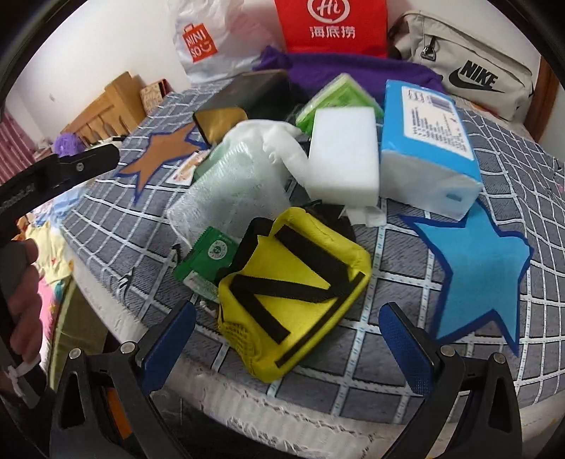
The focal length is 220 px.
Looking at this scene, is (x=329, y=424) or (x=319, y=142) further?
(x=319, y=142)

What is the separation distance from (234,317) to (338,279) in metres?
0.07

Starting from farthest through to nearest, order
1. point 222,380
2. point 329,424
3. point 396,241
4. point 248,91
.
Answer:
1. point 248,91
2. point 396,241
3. point 222,380
4. point 329,424

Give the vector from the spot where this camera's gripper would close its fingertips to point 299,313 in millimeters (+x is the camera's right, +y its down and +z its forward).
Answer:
(6, 7, -7)

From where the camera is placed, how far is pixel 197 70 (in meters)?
0.38

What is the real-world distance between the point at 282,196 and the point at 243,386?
147mm

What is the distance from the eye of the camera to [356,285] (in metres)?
0.12

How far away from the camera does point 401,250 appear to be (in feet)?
0.49

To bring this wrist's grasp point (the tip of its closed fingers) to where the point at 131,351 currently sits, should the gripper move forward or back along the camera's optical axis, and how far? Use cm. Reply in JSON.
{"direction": "back", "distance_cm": 7.2}

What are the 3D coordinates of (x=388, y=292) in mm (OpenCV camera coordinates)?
(71, 37, 139)

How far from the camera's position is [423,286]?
0.13 metres

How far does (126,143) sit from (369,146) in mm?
457

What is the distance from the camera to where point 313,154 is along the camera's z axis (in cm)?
14.4

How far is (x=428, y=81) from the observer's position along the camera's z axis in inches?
9.83

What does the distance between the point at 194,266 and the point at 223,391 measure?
0.332 feet

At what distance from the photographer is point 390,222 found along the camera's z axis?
16.1 cm

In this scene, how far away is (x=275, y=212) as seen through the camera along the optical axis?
0.18 m

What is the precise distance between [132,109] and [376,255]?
3.404 ft

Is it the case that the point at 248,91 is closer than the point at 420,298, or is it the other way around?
the point at 420,298

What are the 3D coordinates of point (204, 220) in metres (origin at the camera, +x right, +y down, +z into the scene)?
(-0.077, -0.018, 0.191)

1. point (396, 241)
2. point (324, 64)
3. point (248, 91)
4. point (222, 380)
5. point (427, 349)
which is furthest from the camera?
point (324, 64)

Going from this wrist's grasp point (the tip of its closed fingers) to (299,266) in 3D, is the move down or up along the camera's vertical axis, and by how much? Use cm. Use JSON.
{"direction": "up", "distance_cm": 2.0}

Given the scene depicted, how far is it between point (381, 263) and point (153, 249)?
20.8cm

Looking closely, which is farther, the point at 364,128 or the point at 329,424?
the point at 364,128

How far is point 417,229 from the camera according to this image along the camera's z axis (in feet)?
0.51

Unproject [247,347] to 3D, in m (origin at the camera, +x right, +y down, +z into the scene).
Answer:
(-0.023, 0.061, 0.113)

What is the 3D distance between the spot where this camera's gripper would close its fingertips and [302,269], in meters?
0.02
